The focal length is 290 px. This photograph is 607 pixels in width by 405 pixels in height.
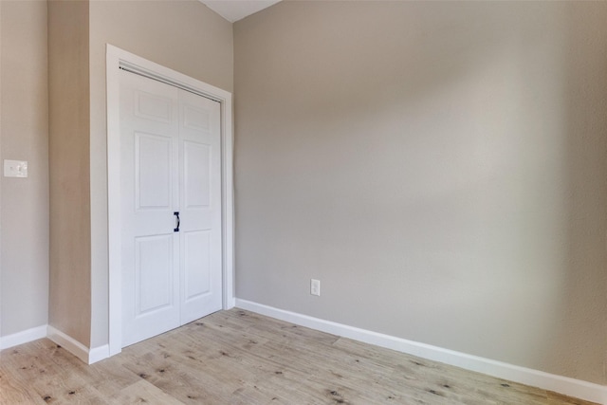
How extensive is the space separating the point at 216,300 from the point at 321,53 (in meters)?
2.41

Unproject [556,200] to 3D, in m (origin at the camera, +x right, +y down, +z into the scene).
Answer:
(1.38, -0.01, 1.56)

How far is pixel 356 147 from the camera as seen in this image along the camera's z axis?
2154mm

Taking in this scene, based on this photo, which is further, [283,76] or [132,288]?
[283,76]

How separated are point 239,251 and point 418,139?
6.27 feet

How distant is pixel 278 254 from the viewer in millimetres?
2568

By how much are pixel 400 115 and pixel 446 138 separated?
0.34m

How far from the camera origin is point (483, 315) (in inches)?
68.7

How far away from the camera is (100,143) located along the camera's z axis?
1898 millimetres

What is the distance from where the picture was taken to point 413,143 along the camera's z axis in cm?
194

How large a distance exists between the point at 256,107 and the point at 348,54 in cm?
96

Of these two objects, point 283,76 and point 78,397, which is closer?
point 78,397

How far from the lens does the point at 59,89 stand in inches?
83.5

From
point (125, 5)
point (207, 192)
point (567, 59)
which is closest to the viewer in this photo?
point (567, 59)

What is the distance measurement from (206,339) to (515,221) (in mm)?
2266

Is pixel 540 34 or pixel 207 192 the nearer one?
pixel 540 34

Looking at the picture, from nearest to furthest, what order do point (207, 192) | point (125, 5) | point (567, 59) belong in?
point (567, 59)
point (125, 5)
point (207, 192)

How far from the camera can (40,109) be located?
2.21m

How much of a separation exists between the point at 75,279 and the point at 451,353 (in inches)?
102

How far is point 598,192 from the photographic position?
1.47m

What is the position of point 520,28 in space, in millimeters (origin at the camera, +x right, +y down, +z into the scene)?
(1236, -989, 1626)

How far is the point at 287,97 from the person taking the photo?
98.0 inches

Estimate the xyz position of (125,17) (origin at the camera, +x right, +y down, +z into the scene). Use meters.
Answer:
(-1.26, -1.31, 2.03)
